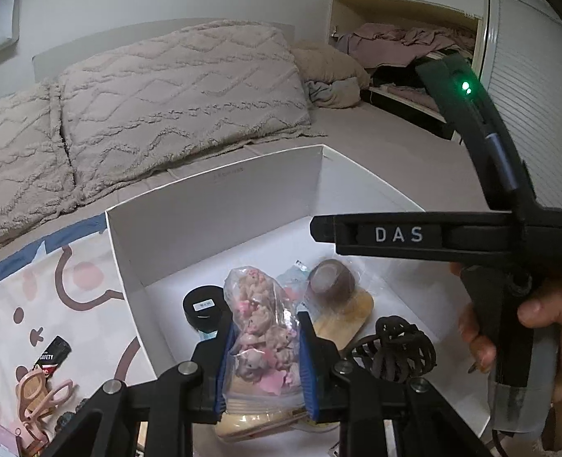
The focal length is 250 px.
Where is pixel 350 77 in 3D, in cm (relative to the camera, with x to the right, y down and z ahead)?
(30.5, -65.3, 92.4)

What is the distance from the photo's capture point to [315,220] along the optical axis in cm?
17.6

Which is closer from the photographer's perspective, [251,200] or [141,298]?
[141,298]

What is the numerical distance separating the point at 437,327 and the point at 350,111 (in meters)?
0.896

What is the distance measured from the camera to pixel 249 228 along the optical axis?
0.312m

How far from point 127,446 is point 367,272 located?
0.303 meters

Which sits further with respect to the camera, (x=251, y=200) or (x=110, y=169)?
(x=110, y=169)

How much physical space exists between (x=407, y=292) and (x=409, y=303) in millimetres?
14

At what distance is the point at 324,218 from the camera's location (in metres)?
0.166

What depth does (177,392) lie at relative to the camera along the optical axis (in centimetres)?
5.7

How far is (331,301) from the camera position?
0.221m

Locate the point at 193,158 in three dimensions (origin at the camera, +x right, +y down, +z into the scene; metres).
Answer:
(-0.191, -0.160, 0.525)

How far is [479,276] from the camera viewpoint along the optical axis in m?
0.084

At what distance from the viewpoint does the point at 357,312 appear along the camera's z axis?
23.1cm

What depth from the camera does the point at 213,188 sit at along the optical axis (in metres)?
0.245

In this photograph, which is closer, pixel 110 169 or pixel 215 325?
pixel 215 325

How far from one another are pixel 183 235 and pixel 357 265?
0.211 meters

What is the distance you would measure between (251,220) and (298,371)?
224 mm

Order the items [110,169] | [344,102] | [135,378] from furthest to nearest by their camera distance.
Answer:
[344,102] > [110,169] > [135,378]

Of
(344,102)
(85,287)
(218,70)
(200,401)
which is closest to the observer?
(200,401)

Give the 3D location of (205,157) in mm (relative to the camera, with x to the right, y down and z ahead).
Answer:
(-167, -164, 539)

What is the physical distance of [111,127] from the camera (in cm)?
42.7

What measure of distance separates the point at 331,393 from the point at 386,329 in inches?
6.12
